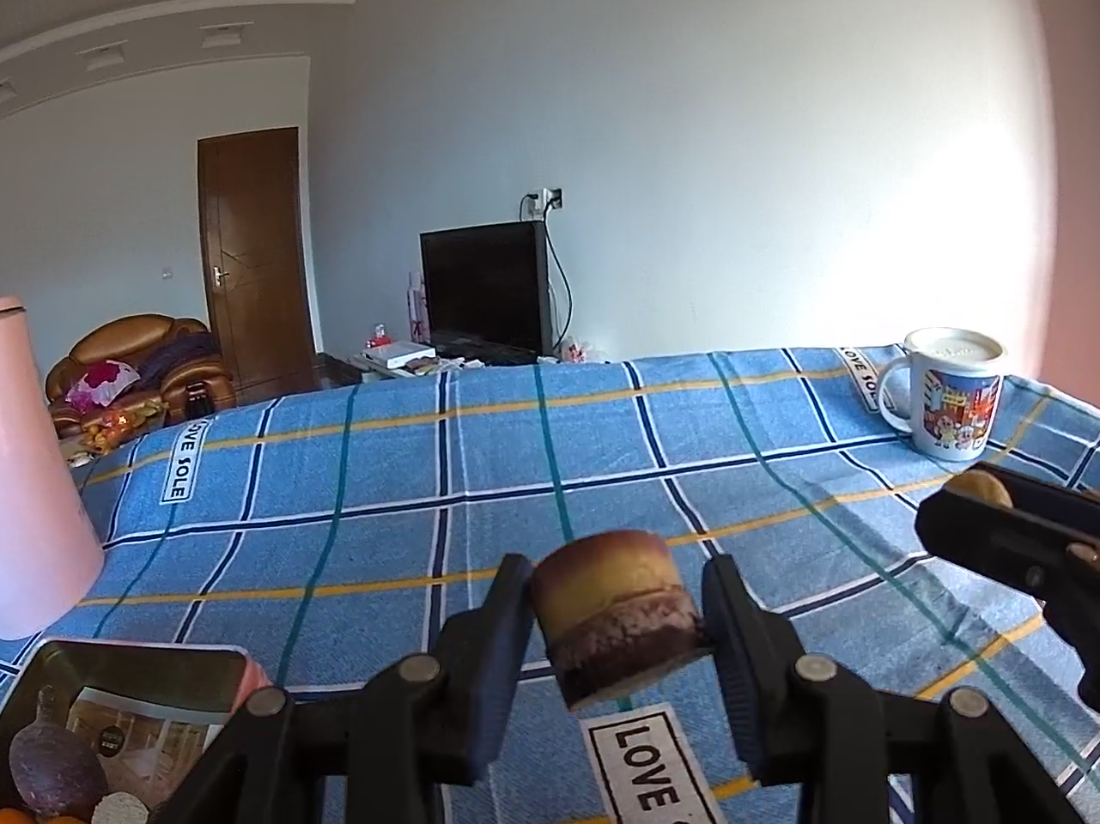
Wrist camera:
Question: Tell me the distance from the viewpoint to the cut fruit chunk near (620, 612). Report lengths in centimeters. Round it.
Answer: 9

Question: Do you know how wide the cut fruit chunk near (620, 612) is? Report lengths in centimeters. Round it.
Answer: 3

